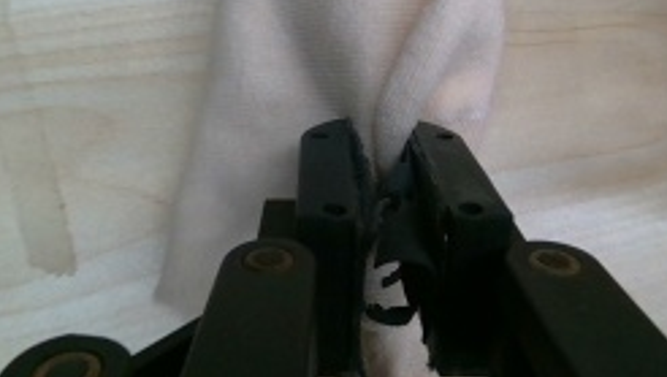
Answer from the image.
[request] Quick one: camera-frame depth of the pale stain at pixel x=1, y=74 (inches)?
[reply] 4.6 inches
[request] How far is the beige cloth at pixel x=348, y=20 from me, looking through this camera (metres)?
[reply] 0.089 metres
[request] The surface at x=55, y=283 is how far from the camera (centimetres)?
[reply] 12.6 centimetres
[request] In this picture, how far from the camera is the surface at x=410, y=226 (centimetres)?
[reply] 8.9 centimetres
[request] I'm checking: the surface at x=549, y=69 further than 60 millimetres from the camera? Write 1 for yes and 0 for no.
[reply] 1
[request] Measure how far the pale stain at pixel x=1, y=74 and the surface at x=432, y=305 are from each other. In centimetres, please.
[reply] 9.6 centimetres
